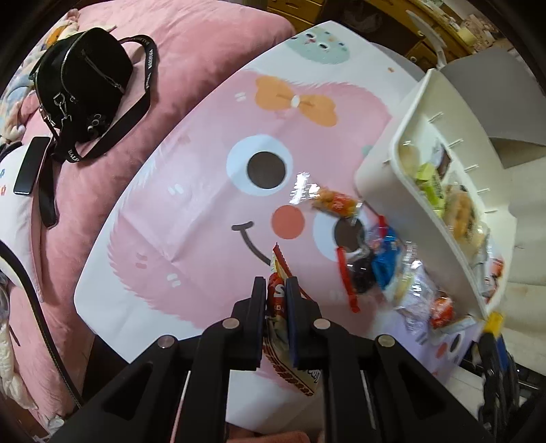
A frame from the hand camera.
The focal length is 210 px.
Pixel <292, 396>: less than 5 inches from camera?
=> No
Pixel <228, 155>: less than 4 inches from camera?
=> No
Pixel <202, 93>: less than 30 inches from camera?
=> Yes
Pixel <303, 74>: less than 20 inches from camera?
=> Yes
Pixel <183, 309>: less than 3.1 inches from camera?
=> No
